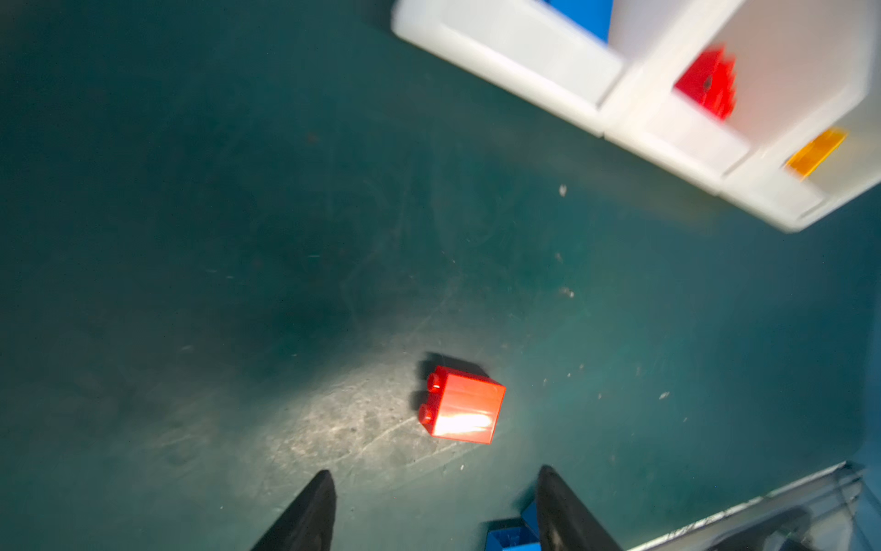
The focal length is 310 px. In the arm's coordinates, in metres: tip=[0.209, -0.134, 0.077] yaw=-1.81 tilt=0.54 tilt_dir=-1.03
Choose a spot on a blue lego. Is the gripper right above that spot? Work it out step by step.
Blue lego: pixel (594, 21)
Where the gripper would land: (379, 387)
Error right in the picture ≈ 0.100 m
Error up in the picture ≈ 0.168 m
Picture right, in the arm's axes = (cos(yaw), sin(yaw)) = (cos(-1.81), sin(-1.81)) = (-0.237, -0.972)
Picture up, in the arm's axes = (-sin(yaw), cos(yaw)) = (0.972, -0.237)
Move = error right * picture right + error up * picture up = 0.100 * (-0.237, -0.972) + 0.168 * (0.972, -0.237) = (0.140, -0.137) m
New position = tip + move = (0.209, -0.134) + (0.140, -0.137) = (0.349, -0.271) m
Length of the move = sqrt(0.140^2 + (-0.137)^2) = 0.196 m
Lined up (within 0.02 m)? 0.196 >= 0.02, so no
